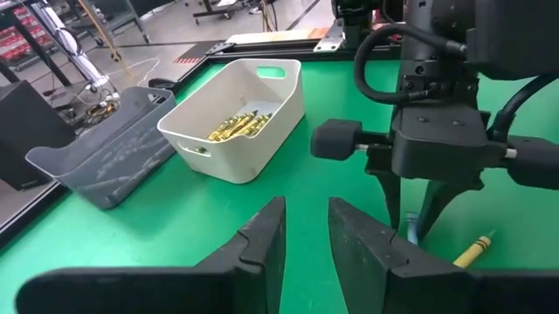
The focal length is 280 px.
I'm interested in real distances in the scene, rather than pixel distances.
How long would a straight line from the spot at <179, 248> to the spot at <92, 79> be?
11.6 feet

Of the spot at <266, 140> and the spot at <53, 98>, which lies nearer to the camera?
The spot at <266, 140>

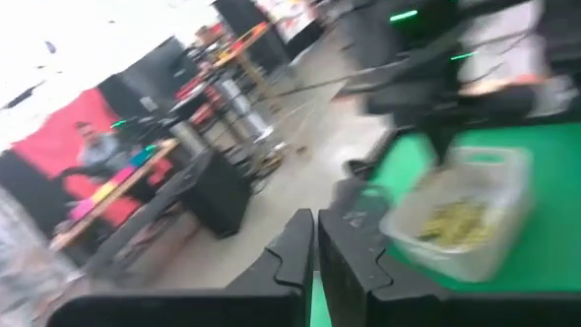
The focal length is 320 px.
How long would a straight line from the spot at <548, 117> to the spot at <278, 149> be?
9.5 feet

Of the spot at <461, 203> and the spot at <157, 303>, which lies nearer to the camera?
The spot at <157, 303>

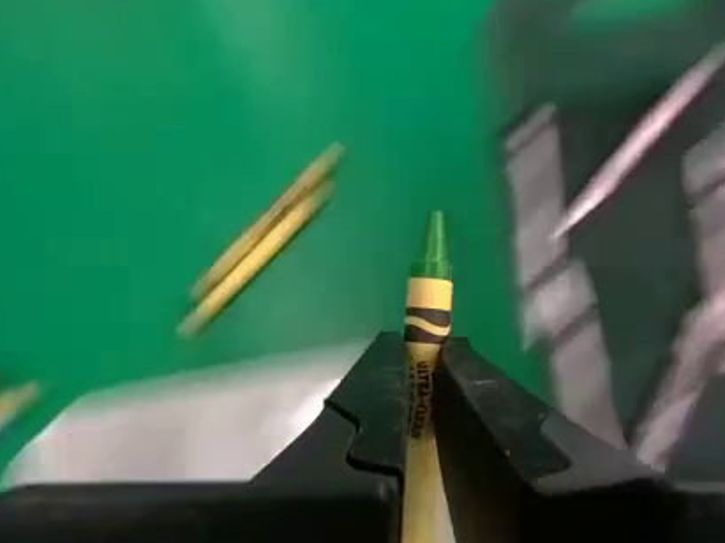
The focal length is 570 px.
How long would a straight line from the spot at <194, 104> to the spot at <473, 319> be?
0.6 feet

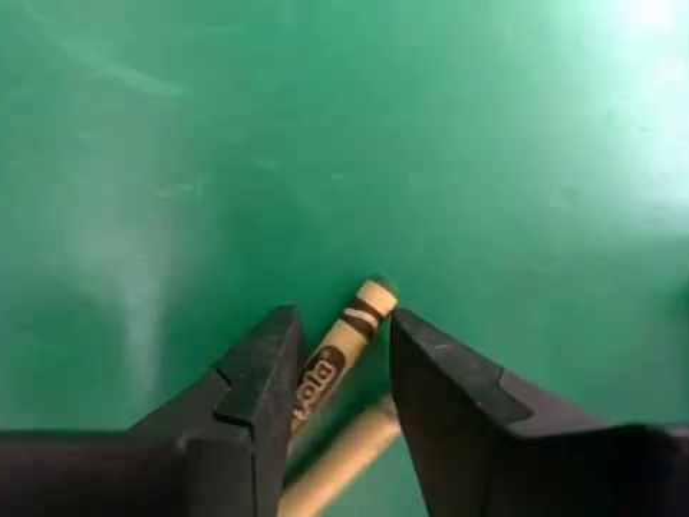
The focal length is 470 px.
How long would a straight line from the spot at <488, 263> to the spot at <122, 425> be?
0.3 feet

